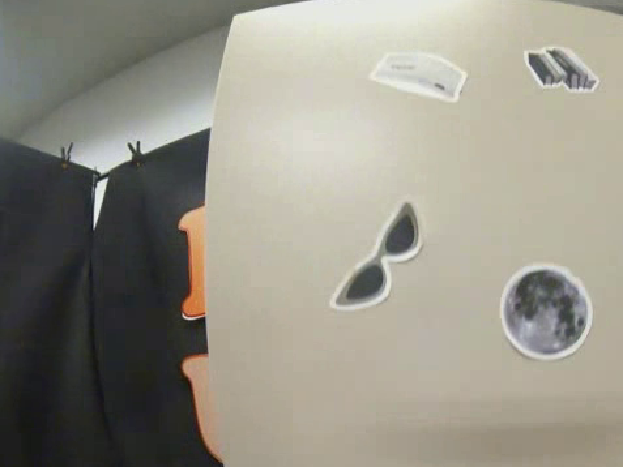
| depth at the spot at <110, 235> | 96 centimetres. |
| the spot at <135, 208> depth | 98 centimetres. |
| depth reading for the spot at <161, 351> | 83 centimetres. |
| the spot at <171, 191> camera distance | 94 centimetres. |
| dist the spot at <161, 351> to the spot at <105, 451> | 29 centimetres. |
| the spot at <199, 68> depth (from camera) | 190 centimetres. |
